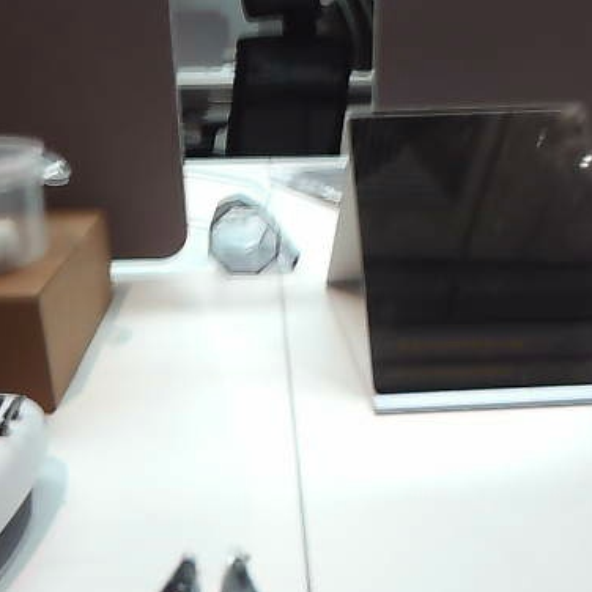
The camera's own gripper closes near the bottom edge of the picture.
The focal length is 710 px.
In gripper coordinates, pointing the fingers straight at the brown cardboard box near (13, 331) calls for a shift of 7 inches to the left and 7 inches down.
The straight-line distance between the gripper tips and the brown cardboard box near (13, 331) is 17 inches.
